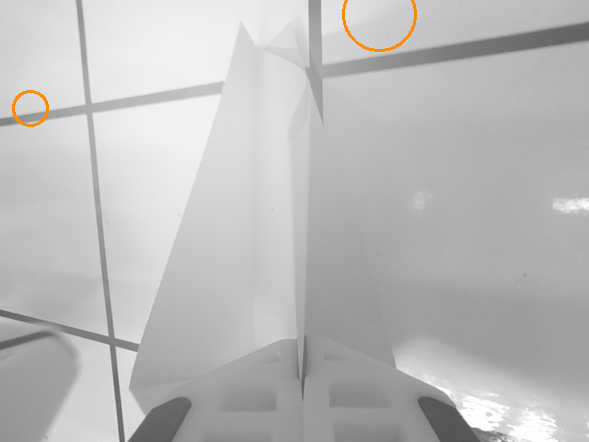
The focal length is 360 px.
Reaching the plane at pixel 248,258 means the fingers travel two centimetres to the left, one centimetre up and four centimetres forward.
